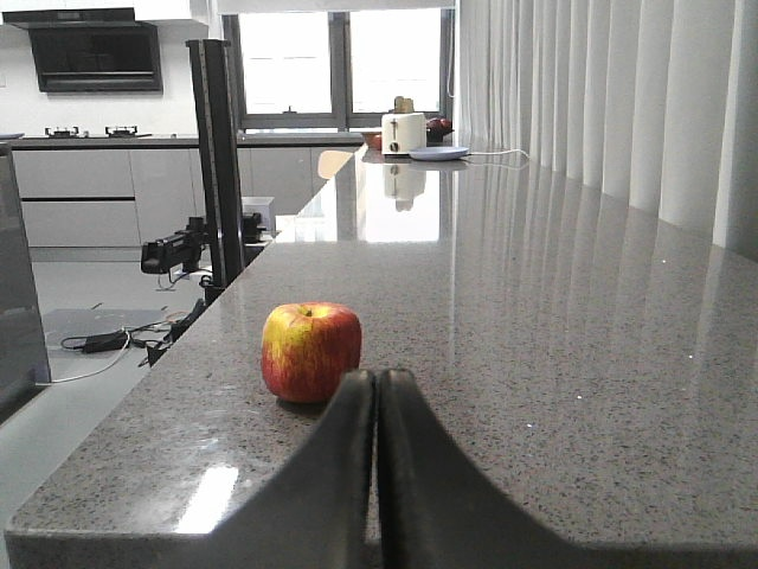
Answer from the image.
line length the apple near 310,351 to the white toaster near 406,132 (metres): 2.038
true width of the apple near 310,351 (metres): 0.069
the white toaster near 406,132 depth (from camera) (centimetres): 233.4
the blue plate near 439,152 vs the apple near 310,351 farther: blue plate
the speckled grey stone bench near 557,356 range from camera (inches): 19.4
